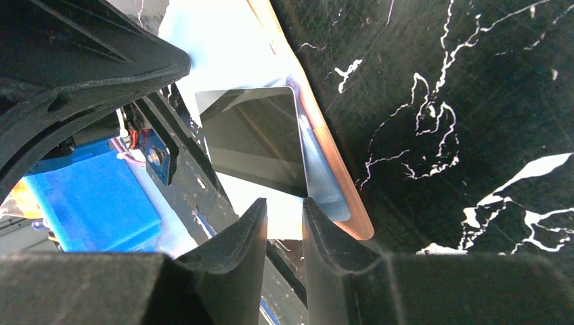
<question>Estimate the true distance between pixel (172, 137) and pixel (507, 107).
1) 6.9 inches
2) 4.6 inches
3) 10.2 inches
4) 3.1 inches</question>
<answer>3</answer>
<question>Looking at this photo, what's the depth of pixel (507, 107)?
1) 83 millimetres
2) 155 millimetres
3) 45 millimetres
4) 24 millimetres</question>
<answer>1</answer>
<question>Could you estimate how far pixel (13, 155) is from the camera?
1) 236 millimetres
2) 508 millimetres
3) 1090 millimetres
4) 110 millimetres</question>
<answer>4</answer>
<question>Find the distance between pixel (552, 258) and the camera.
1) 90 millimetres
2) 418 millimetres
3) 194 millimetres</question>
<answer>1</answer>
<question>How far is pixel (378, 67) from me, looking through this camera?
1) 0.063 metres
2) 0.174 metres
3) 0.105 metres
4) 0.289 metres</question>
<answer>3</answer>
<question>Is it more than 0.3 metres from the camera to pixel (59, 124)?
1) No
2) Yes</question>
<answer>1</answer>
